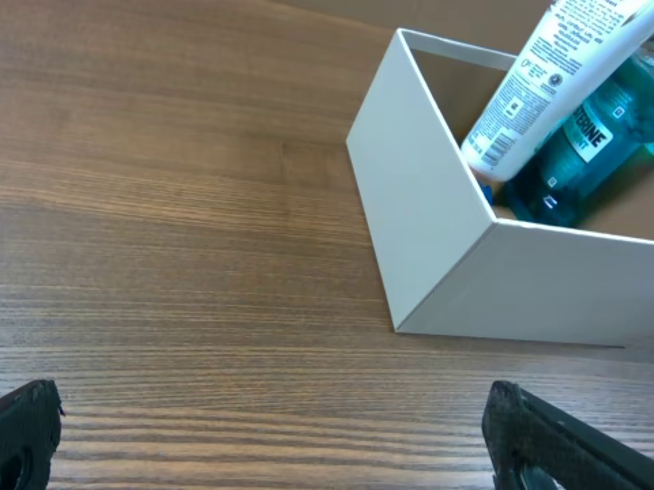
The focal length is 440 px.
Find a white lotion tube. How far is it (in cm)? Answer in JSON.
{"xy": [590, 33], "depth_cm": 27.2}
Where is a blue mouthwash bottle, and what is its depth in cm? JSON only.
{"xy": [638, 104], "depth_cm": 27.9}
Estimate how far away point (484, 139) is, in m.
0.342
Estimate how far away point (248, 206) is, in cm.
30.9
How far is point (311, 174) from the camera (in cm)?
34.7
